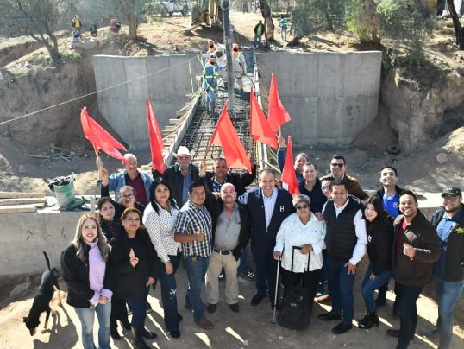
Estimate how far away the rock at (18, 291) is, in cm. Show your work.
Edges: (9, 295), (30, 284)
True size ≈ 33.8 cm
Size in pixels = √((30 - 9)² + (295 - 284)²) = 24 px
Focal length ≈ 440 px
Distance from the camera = focal length · true size / size in pixels = 440 · 33.8 / 24 = 619.7 cm
